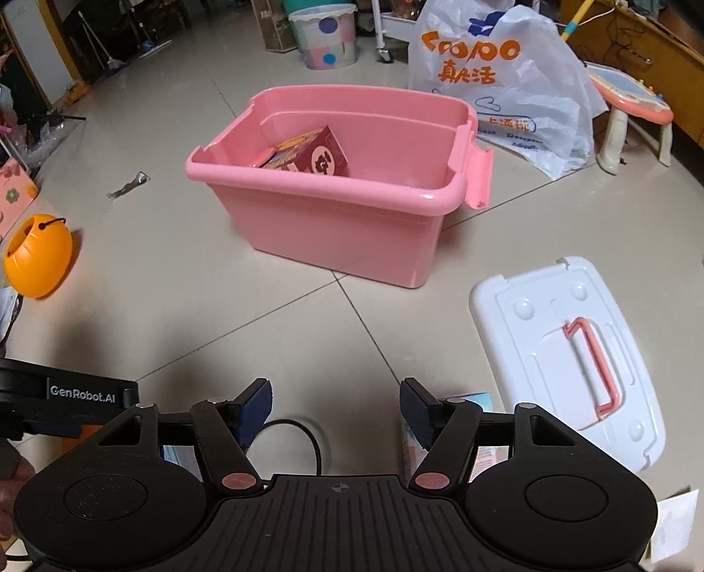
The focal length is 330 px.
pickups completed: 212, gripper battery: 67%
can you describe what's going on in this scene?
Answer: a black gripper is held over a light tiled floor with household stuff scattered around. an open pink bin with a small box or two inside sits in the middle, and a white lid lies off to the right. further back there's a printed plastic bag, a little stool and a dotted bucket.
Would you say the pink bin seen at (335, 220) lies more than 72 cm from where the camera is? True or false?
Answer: False
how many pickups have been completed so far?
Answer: 212 pickups
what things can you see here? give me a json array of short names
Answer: ["pink bin", "white lid with a pink handle", "white printed plastic bag", "orange round bucket", "small kid's stool", "polka dot bucket", "black gripper", "tiled floor"]
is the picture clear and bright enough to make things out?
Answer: yeah, it's evenly lit and mostly sharp, with some soft shadows on the floor.
